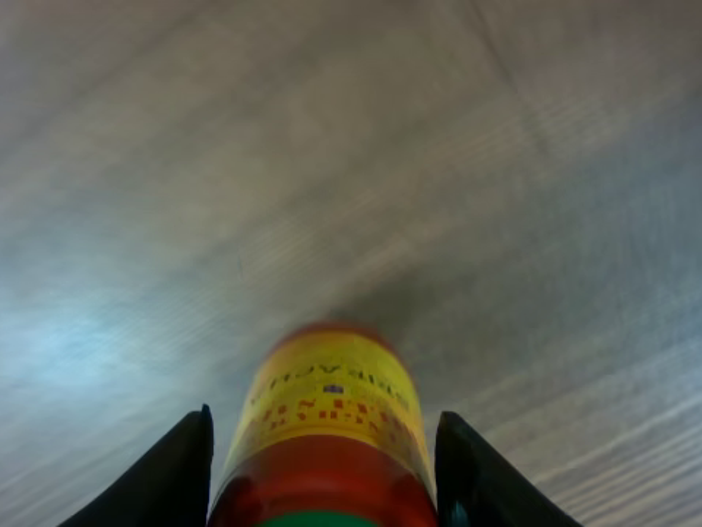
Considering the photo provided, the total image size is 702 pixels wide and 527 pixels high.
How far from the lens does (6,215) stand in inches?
9.51

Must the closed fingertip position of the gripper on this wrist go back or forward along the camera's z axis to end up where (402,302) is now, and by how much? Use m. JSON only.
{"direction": "forward", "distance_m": 0.137}

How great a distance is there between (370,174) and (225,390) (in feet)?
0.426

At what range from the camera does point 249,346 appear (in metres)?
0.237

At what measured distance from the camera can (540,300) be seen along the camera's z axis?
0.229 m

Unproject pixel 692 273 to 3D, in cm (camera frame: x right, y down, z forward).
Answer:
(15.6, 0.4, 22.4)

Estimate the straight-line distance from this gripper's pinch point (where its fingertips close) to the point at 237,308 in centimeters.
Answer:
15.1

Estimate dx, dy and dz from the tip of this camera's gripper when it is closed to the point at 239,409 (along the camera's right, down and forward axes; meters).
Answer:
(-0.052, 0.039, 0.144)

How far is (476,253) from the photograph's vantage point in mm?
229

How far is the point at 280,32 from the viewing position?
0.230m

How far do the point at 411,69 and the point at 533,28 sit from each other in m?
0.058

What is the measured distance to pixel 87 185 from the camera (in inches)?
9.39

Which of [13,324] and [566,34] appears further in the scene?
[13,324]

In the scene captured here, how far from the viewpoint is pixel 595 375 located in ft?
0.750

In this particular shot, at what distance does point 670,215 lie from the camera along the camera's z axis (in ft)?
0.735

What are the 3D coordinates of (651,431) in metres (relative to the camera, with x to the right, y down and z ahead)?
(0.141, 0.079, 0.229)

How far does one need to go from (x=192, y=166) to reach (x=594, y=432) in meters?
0.234

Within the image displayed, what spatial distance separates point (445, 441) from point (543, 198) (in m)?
0.167

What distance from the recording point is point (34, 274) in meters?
0.242

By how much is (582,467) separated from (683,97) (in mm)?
178

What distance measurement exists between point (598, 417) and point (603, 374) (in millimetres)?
21

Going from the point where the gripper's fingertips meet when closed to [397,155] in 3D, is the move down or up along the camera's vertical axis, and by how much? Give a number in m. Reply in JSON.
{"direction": "up", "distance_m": 0.086}

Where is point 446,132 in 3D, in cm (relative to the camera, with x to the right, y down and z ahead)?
(4.5, -6.2, 22.8)
